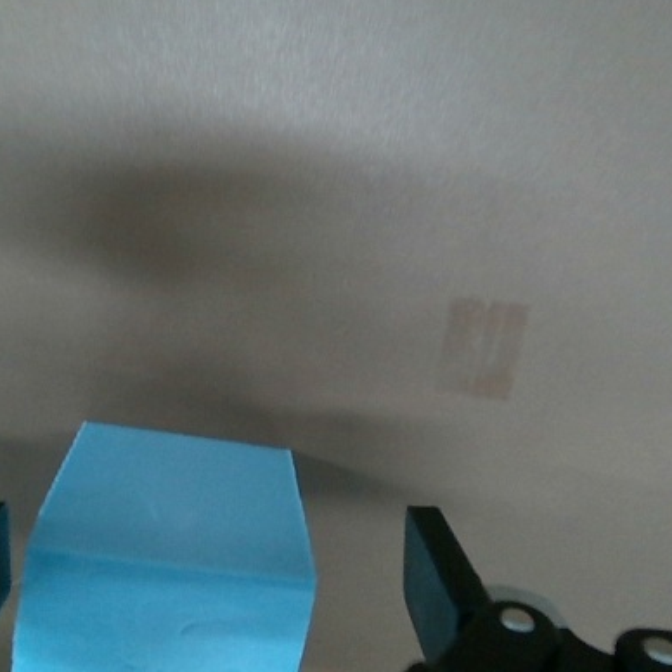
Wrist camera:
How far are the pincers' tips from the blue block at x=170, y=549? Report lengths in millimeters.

20 millimeters

